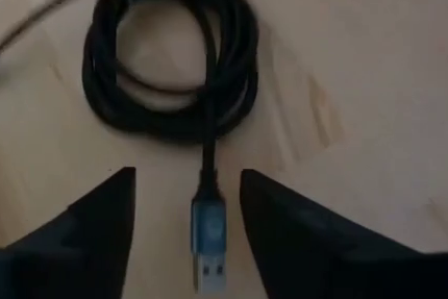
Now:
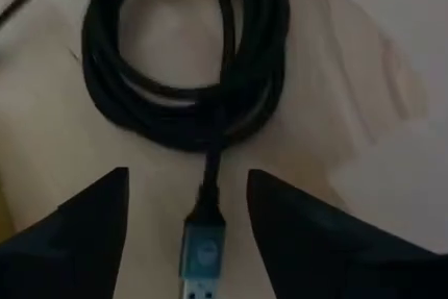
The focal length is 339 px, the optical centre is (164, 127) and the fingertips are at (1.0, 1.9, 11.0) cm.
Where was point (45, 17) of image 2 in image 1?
[40, 46]
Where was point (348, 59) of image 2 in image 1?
[284, 93]
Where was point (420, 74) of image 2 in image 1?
[338, 110]
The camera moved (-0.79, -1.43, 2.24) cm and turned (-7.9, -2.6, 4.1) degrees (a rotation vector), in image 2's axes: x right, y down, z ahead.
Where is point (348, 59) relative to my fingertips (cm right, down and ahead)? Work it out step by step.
Same point in image 1: (284, 93)
Lens distortion: small
With the camera's turn undone = (284, 93) rotated by (7.9, 2.6, -4.1) degrees = (300, 34)
Parallax in x = 300 - 348 = -48 px
Pixels from centre = 300 - 164 = 136 px
Depth = (focal length · move right - pixels from centre · move ahead) / parallax = (339 · (-0.79) - 136 · 2.24) / (-48) = (-267.81 - 304.64) / (-48) = -572.45 / (-48) = 11.9 cm
Right of the camera = (x - centre x) · depth / focal length = (348 - 164) · 11.9 / 339 = 6.5 cm
Down from the camera = (y - centre y) · depth / focal length = (59 - 127) · 11.9 / 339 = -2.4 cm
From the fingertips = (right, down, depth) - fingertips = (6.5, -2.4, 11.9) - (1.0, 1.9, 11.0) = (5.5, -4.3, 0.9) cm
Would the fingertips close on that exact spot? no
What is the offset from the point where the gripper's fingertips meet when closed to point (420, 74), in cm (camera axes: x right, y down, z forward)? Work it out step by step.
Same point in image 1: (338, 110)
Lens distortion: small
With the camera's turn undone = (338, 110) rotated by (7.9, 2.6, -4.1) degrees = (358, 48)
Parallax in x = 358 - 420 = -62 px
Pixels from centre = 358 - 164 = 194 px
Depth = (focal length · move right - pixels from centre · move ahead) / parallax = (339 · (-0.79) - 194 · 2.24) / (-62) = (-267.81 - 434.56) / (-62) = -702.37 / (-62) = 11.3 cm
Right of the camera ≈ 8.7 cm
Down from the camera ≈ -1.8 cm
From the fingertips = (right, down, depth) - fingertips = (8.7, -1.8, 11.3) - (1.0, 1.9, 11.0) = (7.7, -3.7, 0.3) cm
Would the fingertips close on that exact spot? no
